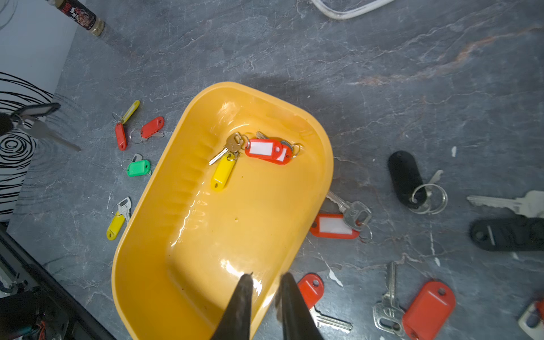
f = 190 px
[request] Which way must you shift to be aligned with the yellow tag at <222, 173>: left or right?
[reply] Left.
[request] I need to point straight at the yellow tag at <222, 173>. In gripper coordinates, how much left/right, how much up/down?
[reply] Left by 0.057 m, down by 0.025 m.
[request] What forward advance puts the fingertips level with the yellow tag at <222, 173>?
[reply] 0.150 m.
